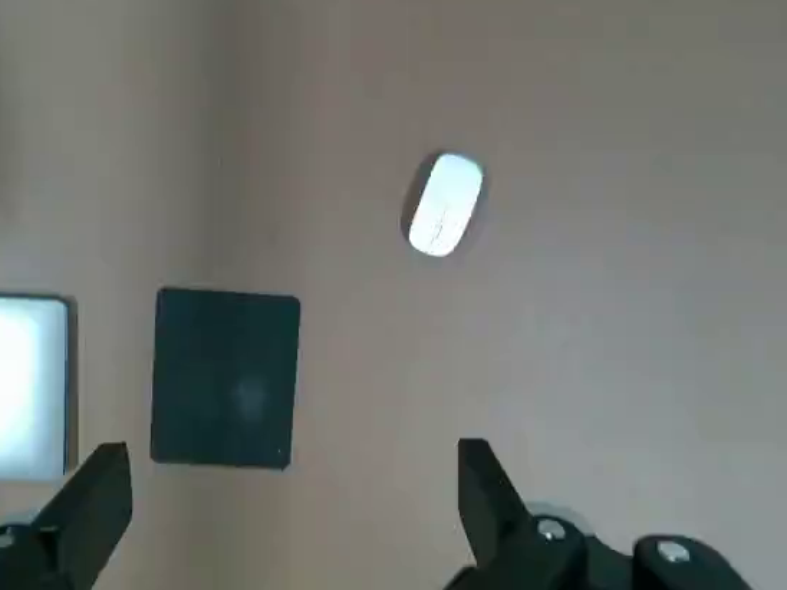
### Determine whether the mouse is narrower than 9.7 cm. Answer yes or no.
yes

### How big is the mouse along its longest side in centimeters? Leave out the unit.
11.4

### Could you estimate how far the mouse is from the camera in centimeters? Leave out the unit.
60.6

